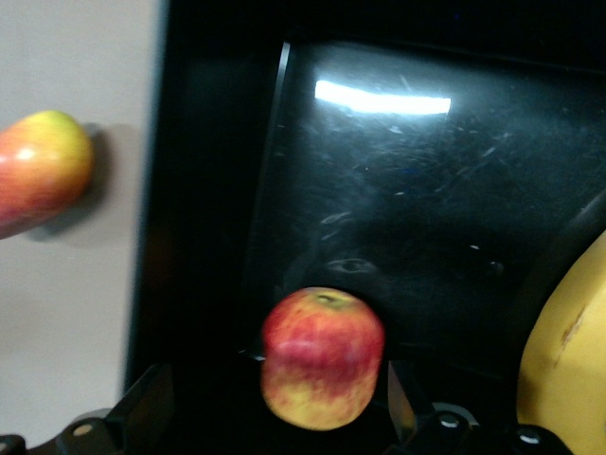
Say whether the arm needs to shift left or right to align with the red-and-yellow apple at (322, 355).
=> To bring the tool in line with the red-and-yellow apple at (322, 355), nudge it right.
